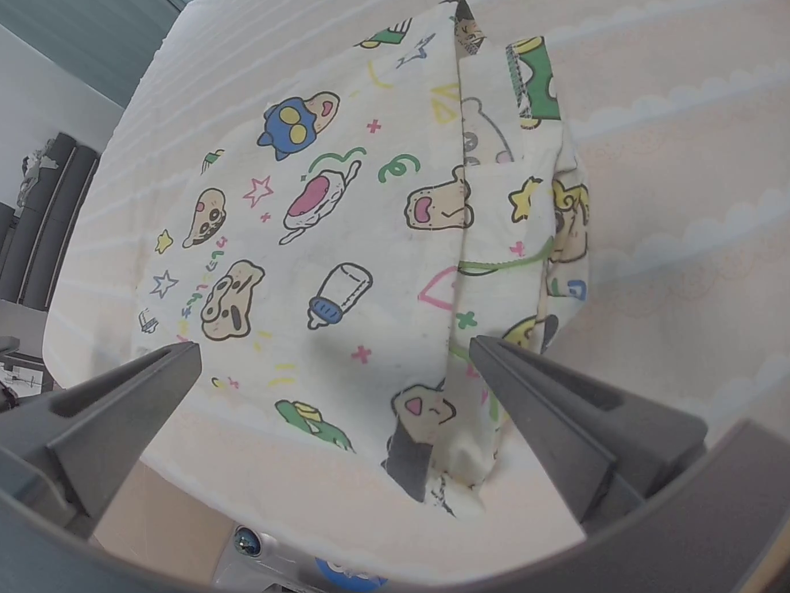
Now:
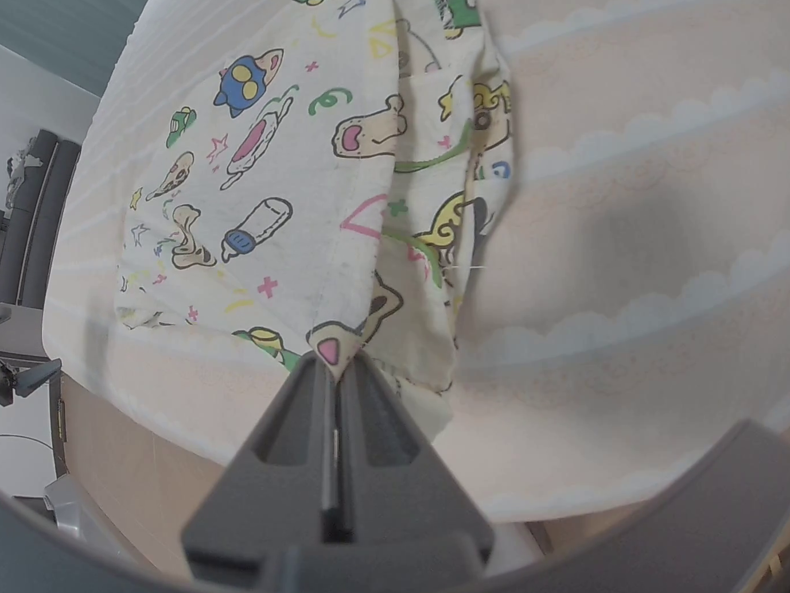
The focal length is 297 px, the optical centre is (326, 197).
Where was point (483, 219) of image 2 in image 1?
[552, 334]
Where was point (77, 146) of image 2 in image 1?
[95, 154]
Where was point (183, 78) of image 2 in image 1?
[214, 109]
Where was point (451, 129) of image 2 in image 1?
[526, 237]
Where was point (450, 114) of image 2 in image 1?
[525, 218]
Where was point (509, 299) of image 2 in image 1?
hidden
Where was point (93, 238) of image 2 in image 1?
[106, 262]
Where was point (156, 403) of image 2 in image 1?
[170, 453]
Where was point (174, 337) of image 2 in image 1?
[196, 392]
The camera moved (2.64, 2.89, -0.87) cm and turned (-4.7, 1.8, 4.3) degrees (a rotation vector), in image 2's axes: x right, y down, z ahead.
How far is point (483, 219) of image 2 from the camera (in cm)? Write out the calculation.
Same point in image 1: (552, 334)
Lens distortion: too large to triangulate
Depth ≈ 10.9 cm
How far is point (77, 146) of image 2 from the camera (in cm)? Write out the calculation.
Same point in image 1: (95, 154)
Lens distortion: too large to triangulate
Depth ≈ 176.9 cm
